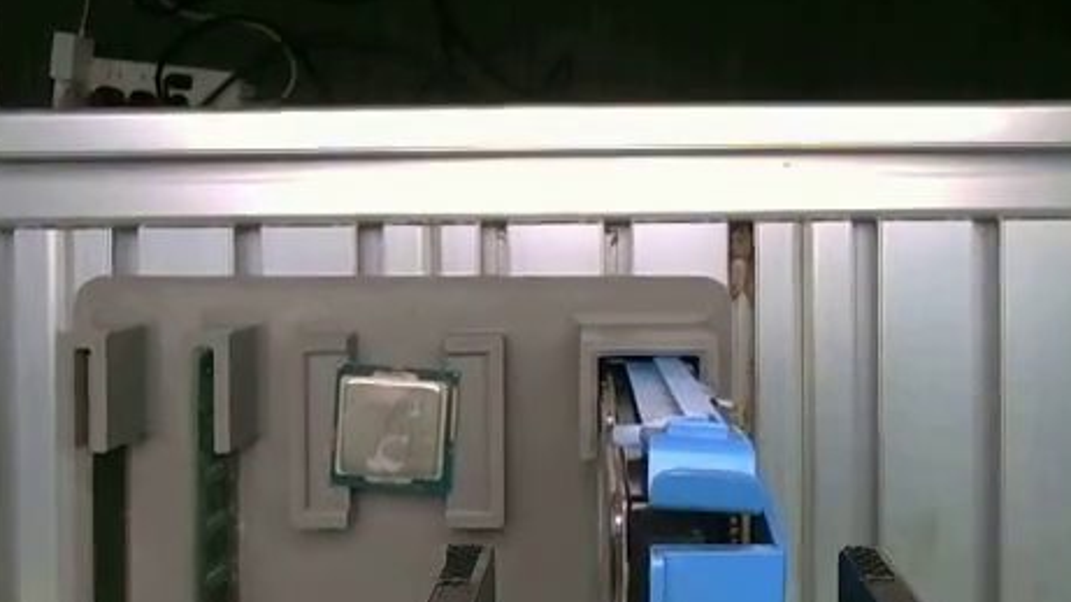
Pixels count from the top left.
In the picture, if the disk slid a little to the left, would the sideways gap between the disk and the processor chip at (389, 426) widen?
no

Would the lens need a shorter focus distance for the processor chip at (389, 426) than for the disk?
no

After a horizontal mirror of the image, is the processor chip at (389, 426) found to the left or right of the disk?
right

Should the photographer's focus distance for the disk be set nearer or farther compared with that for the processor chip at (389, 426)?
nearer

